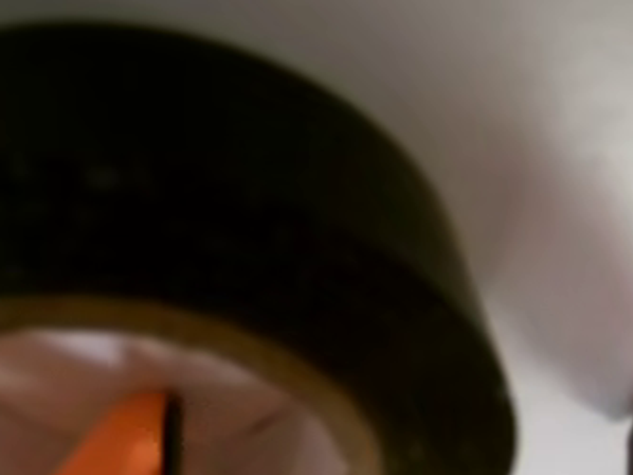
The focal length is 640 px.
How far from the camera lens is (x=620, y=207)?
0.173ft

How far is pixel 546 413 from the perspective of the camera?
0.071m

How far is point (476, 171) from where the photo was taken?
0.162ft

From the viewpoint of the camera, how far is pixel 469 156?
4.9 cm

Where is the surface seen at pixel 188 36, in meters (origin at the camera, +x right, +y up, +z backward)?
(-0.008, 0.013, -0.041)

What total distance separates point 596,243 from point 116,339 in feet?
0.139

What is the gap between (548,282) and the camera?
0.058 meters

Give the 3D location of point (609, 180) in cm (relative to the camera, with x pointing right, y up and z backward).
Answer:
(2.2, 0.4, -5.1)

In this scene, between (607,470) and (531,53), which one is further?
(607,470)

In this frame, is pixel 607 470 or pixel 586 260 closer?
pixel 586 260

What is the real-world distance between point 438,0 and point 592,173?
19mm

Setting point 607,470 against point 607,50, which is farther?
point 607,470

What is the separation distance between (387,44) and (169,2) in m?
0.014

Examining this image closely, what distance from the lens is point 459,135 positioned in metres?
0.047

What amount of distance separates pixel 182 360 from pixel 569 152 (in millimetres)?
37

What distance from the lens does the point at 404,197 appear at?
4.4 centimetres

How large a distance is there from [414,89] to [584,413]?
45mm

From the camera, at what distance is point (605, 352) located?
6.5 cm

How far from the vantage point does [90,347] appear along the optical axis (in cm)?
6.1

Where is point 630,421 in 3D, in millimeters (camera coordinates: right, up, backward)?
(33, -20, -73)
